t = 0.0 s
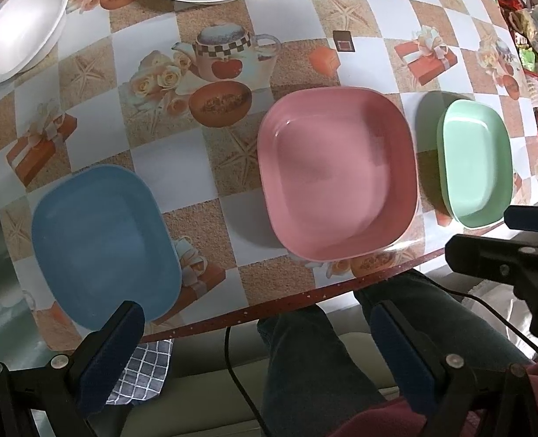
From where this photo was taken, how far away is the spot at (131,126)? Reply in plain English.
In this image, the depth of the spot at (131,126) is roughly 22.7 centimeters.
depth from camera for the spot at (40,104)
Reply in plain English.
From the lens, the spot at (40,104) is about 20.3 centimeters away.
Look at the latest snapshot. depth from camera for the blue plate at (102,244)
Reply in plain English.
Along the camera's viewing axis, the blue plate at (102,244) is 23.0 centimeters out.
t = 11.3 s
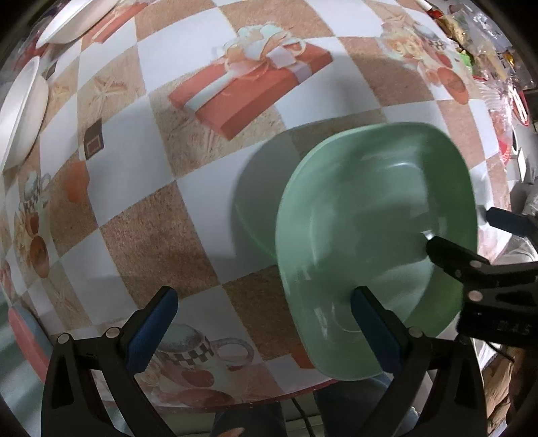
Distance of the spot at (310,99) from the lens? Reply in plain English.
The distance between the lens and the spot at (310,99) is 10.7 centimeters.
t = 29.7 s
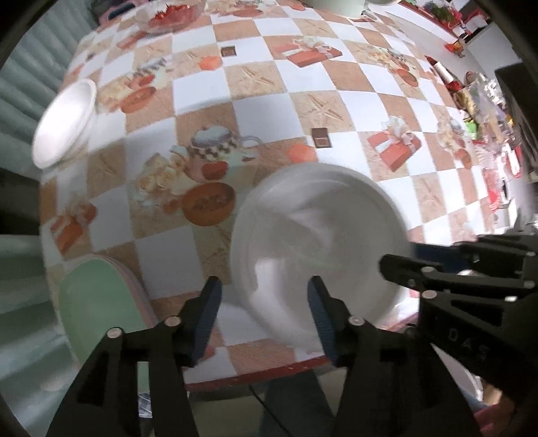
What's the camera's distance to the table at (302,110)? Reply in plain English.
The photo places the table at (302,110) at a depth of 20.2 centimeters.
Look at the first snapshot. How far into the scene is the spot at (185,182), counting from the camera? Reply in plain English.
The estimated depth of the spot at (185,182) from the camera is 24.4 centimeters.
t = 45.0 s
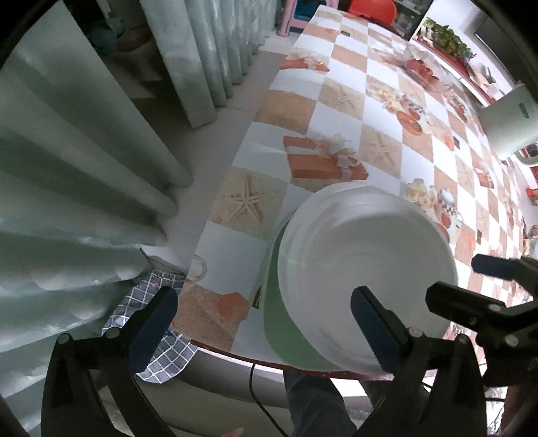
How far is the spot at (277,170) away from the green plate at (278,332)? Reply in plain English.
Straight-line distance, the spot at (277,170) to the green plate at (278,332): 15.5 centimeters.
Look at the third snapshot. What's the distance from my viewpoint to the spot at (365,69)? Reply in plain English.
Along the camera's viewing axis, the spot at (365,69) is 21.3 centimeters out.
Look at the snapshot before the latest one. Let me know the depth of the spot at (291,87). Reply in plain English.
From the lens, the spot at (291,87) is about 20.3 centimeters away.
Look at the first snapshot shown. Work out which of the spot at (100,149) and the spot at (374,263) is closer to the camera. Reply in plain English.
Comparing the spot at (100,149) with the spot at (374,263), the nearer to the camera is the spot at (100,149).
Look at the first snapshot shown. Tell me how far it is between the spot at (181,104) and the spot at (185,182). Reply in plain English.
A straight line from the spot at (181,104) to the spot at (185,182) would be 7.6 centimeters long.
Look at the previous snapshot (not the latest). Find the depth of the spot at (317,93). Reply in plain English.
Looking through the camera, the spot at (317,93) is about 20.5 centimeters away.
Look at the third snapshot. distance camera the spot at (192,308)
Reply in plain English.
The z-distance from the camera to the spot at (192,308) is 8.5 centimeters.
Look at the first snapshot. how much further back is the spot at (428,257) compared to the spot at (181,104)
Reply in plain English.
The camera's distance to the spot at (428,257) is greater than its distance to the spot at (181,104) by 5.4 centimeters.
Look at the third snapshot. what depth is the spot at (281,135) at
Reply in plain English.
The camera's distance to the spot at (281,135) comes out to 20.0 centimeters.
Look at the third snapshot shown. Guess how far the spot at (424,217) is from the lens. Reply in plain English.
The distance between the lens and the spot at (424,217) is 20.8 centimeters.
